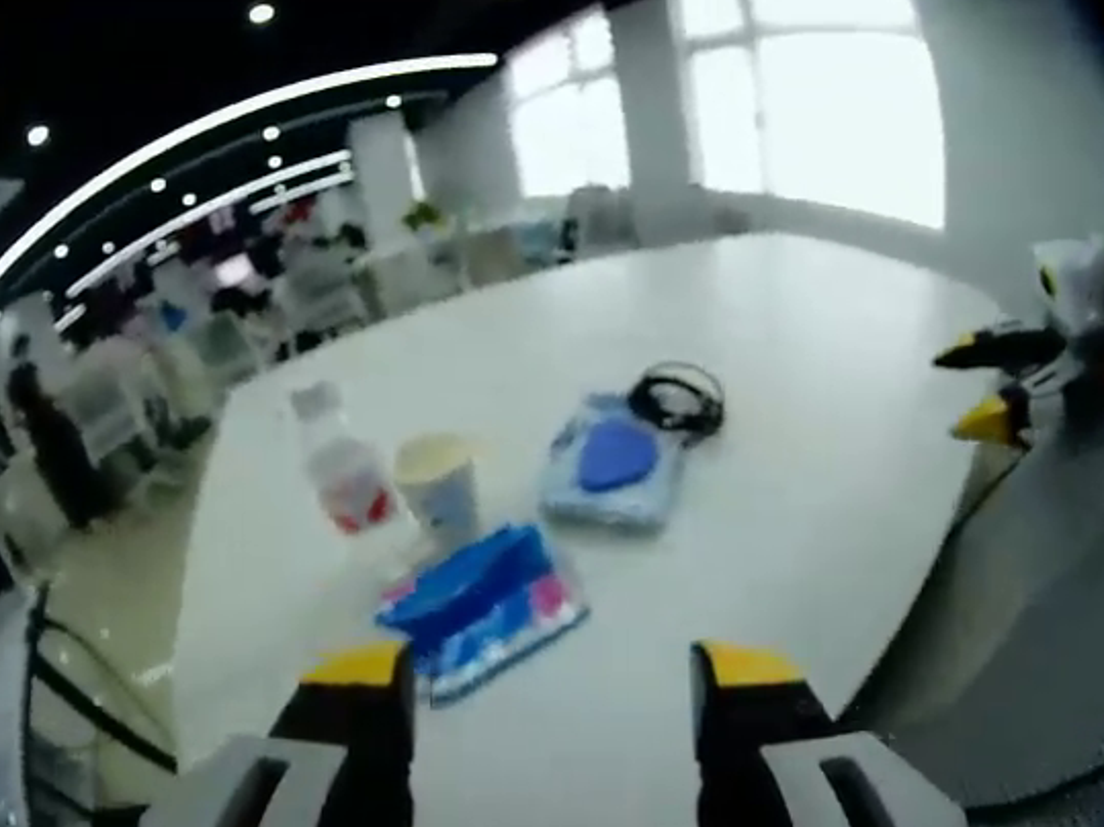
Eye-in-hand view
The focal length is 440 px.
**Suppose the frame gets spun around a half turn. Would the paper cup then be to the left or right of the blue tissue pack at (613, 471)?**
Right.

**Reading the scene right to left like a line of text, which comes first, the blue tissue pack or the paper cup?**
The blue tissue pack.

